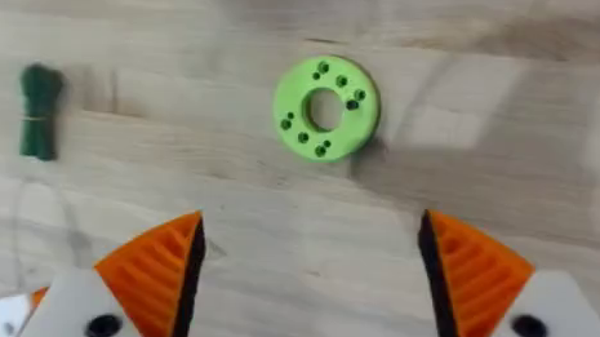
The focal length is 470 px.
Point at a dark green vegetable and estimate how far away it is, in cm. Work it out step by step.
Position in the image: (39, 110)
Endpoints: (41, 159), (42, 65)
Apparent span = √((42 - 41)² + (159 - 65)²) = 94 px
Actual span ≈ 9.8 cm
Depth = focal length × actual span / apparent span = 470 × 9.8 / 94 = 49.0 cm
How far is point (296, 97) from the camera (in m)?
0.402
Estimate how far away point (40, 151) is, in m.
0.504
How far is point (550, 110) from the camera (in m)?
0.364
